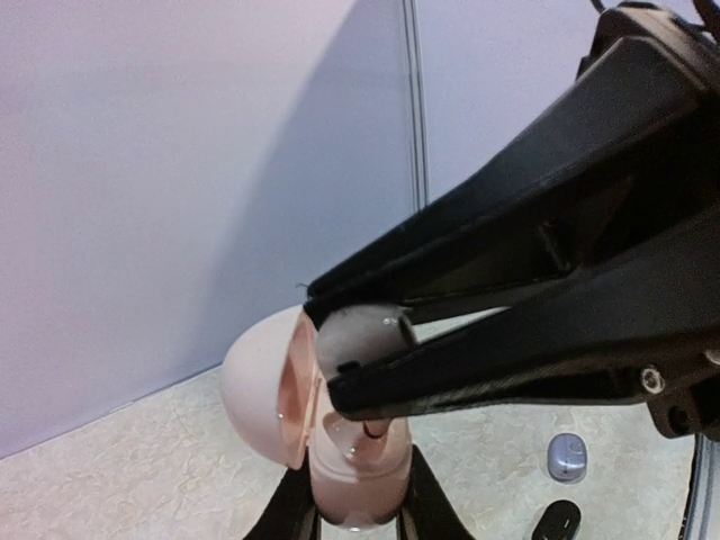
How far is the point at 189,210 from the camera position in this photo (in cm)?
57.5

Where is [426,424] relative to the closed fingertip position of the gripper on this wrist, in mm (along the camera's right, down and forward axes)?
(91, 155, 372)

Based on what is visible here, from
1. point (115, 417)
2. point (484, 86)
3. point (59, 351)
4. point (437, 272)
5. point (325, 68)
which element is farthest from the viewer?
point (484, 86)

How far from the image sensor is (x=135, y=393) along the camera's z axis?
0.546 m

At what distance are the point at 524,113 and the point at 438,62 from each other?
0.261 meters

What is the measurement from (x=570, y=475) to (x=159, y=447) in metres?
0.515

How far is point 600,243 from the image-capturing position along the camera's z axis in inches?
2.58

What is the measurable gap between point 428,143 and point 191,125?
0.600m

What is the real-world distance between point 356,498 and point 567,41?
850 millimetres

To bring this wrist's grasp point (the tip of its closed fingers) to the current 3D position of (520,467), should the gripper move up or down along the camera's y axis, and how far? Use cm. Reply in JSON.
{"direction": "down", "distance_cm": 18.0}

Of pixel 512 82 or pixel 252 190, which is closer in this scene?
pixel 252 190

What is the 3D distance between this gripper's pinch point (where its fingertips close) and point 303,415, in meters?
0.032

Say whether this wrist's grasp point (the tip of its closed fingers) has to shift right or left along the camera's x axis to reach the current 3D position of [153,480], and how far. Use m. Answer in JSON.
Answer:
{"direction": "left", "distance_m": 0.252}

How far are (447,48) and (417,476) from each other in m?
0.950

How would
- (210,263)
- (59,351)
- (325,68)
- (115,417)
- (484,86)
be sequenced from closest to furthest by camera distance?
(59,351) → (115,417) → (210,263) → (325,68) → (484,86)

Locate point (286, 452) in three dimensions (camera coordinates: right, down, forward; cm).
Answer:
(-1.2, 3.3, 6.1)

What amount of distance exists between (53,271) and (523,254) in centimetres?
59.0

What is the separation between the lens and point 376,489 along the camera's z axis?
0.061 m

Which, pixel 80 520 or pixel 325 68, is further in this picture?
pixel 325 68

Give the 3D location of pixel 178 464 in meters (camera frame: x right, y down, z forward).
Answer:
(-0.228, 0.254, 0.408)

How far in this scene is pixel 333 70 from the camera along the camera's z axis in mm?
725

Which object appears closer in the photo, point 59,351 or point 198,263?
point 59,351

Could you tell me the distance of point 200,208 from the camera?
0.590 m

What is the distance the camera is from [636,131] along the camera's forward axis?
42 millimetres

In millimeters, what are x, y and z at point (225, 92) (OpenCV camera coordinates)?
(-221, -289, 576)

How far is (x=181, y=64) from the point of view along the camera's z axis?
51.1 centimetres

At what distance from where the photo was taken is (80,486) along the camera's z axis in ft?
1.139
